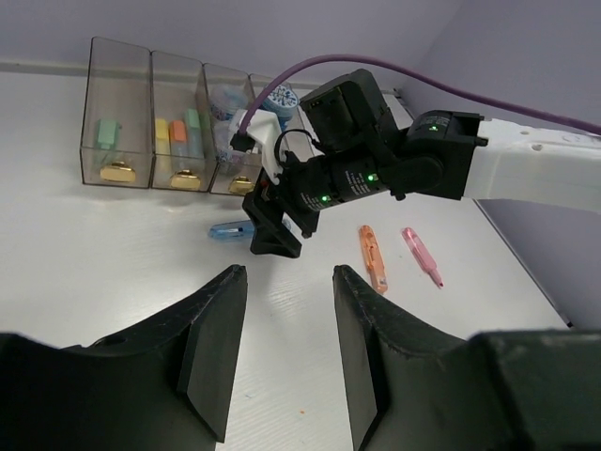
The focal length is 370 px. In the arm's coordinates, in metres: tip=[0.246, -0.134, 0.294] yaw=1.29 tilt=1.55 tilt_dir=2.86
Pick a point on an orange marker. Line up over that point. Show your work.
Orange marker: at (374, 263)
Where the gripper would land: (182, 412)
Gap right in the image ≈ 0.242 m
Gap up in the image ≈ 0.228 m
Image right, in the arm's axes = (cos(yaw), sin(yaw)) = (cos(1.29), sin(1.29)) = (0.277, 0.961)
Image up, in the arm's axes = (-sin(yaw), cos(yaw)) = (-0.961, 0.277)
Move = gap right × image right + gap up × image up = 0.242 × (0.277, 0.961) + 0.228 × (-0.961, 0.277) = (-0.152, 0.296) m
Target = tip + move = (0.246, -0.134) + (-0.152, 0.296) = (0.094, 0.162) m
Length of the move = √((-0.152)² + 0.296²) = 0.333 m
Already lined up (within 0.02 m)? 0.333 ≥ 0.02, so no
